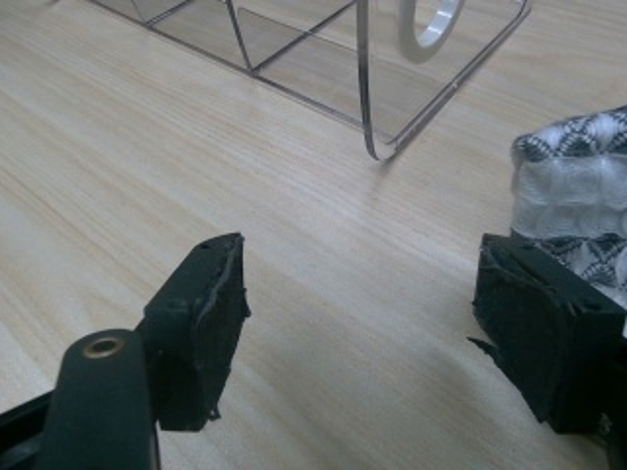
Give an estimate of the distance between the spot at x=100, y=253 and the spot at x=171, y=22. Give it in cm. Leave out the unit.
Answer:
14.8
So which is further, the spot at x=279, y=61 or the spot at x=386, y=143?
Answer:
spot at x=279, y=61
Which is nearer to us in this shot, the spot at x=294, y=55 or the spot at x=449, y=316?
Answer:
spot at x=449, y=316
